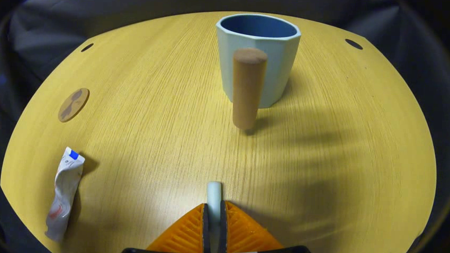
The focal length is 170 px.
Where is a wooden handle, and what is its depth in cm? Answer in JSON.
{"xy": [249, 58], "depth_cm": 9.3}
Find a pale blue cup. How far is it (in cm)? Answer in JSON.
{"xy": [261, 32], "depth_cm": 15.1}
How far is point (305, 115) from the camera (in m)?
0.18
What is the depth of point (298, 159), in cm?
15.8
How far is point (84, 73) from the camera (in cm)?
29.6
